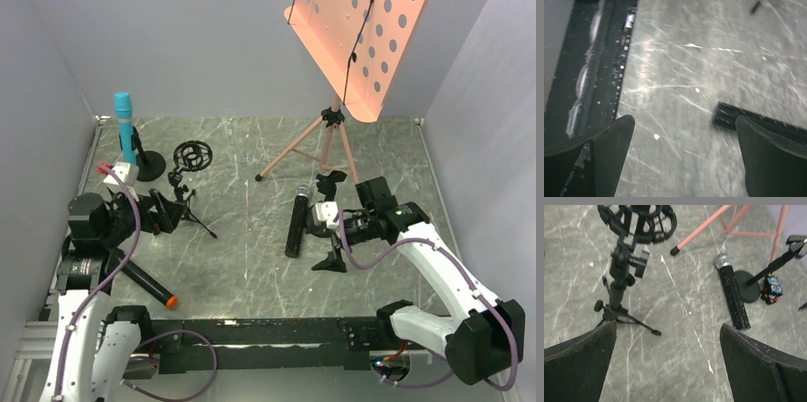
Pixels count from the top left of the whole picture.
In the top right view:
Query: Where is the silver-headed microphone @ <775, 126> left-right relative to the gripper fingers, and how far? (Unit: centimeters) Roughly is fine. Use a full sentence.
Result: The lateral shift required before the jaws line up with the silver-headed microphone @ <775, 126> is 14 cm right.
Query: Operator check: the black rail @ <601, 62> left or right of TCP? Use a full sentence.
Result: Relative to the gripper, the black rail @ <601, 62> is on the left.
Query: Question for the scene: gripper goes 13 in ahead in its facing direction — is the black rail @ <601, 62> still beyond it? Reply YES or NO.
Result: NO.
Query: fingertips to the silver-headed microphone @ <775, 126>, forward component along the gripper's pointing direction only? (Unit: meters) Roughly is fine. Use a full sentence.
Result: The approach depth from the fingertips to the silver-headed microphone @ <775, 126> is about 0.06 m.
